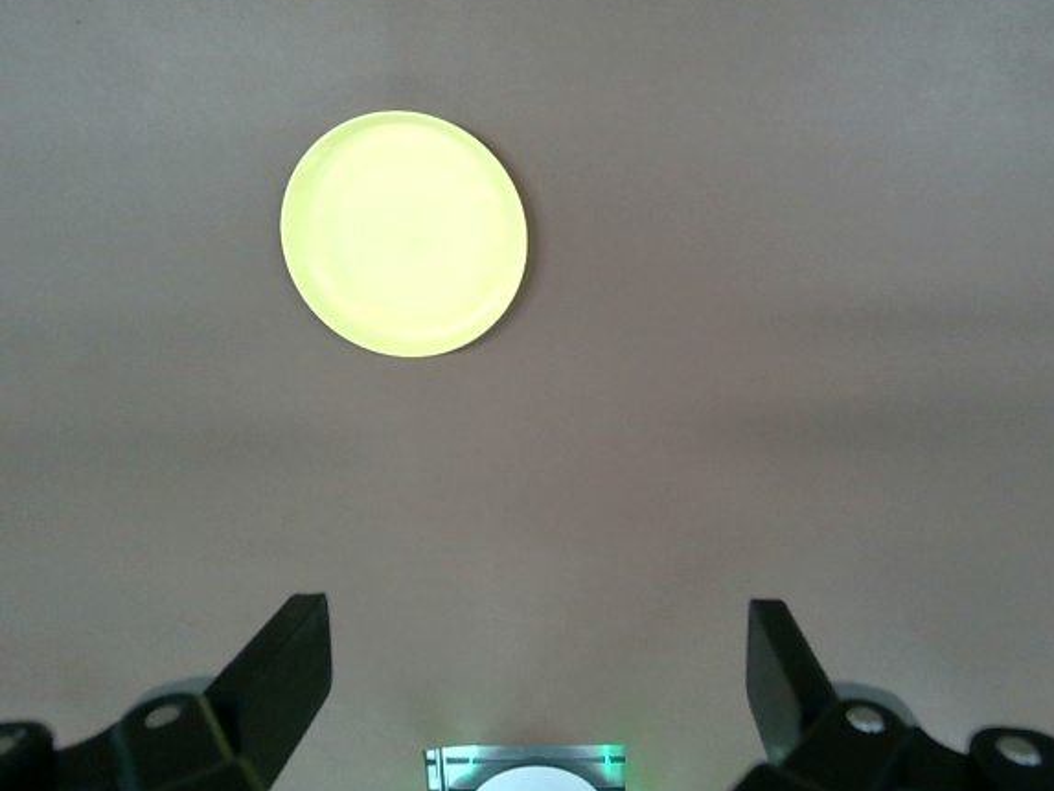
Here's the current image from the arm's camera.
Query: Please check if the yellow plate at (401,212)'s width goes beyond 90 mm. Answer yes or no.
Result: Yes
